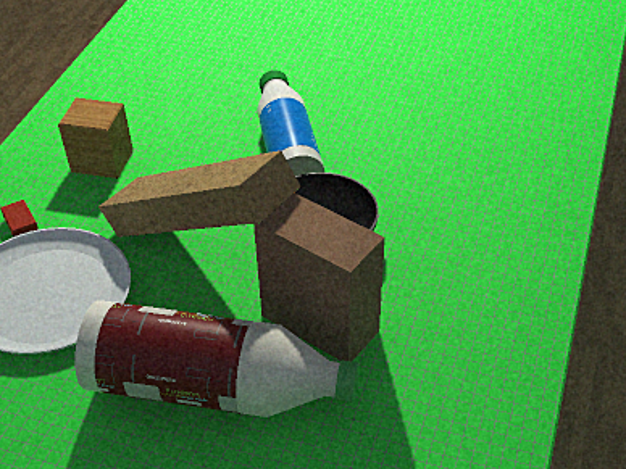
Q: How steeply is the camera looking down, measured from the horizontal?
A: 44°
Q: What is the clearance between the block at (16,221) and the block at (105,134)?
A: 6.3 cm
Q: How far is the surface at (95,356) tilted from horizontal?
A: 51°
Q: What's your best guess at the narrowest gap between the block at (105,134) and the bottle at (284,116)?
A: 12.7 cm
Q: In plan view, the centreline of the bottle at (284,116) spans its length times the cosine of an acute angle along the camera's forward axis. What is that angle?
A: 10°
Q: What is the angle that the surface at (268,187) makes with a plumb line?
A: 33°
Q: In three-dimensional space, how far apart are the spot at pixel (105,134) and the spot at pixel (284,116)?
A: 16.8 cm
